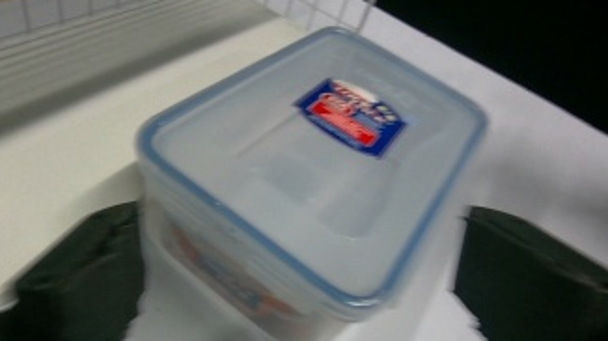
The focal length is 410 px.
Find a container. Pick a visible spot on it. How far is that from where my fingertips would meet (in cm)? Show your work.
Where the fingertips would meet: at (297, 241), depth ≈ 11.4 cm
Container: at (303, 163), depth ≈ 17.6 cm
Ahead = object depth − fingertip depth = 17.6 − 11.4 = 6.2 cm
Right of the fingertips ≈ 0.8 cm
Down from the fingertips ≈ -3.0 cm
Total distance = √(ahead² + right² + down²) = √(6.2² + 0.8² + (-3.0)²) = 6.9 cm
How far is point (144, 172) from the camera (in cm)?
16.6
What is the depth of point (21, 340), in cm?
6.6
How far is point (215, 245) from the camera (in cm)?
16.6
